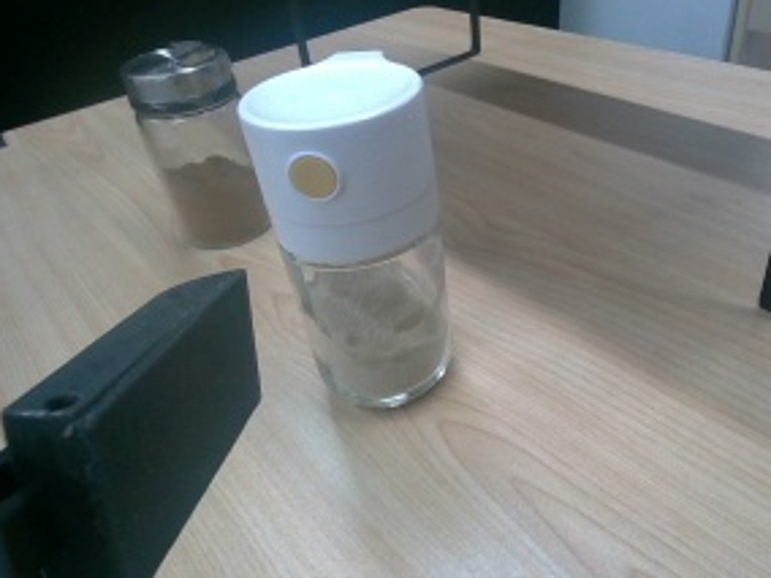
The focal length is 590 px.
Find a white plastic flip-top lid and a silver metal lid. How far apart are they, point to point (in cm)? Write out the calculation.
White plastic flip-top lid: pixel (335, 126), depth ≈ 19.8 cm
Silver metal lid: pixel (180, 77), depth ≈ 35.0 cm
Difference in the image plane ≈ 14.3 cm
Depth difference = 35.0 − 19.8 = 15.2 cm
Total distance = √(difference in the image plane² + depth difference²) = √(14.3² + 15.2²) = 20.9 cm
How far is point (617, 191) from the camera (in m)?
0.438
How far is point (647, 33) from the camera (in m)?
1.876
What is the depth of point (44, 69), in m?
0.764
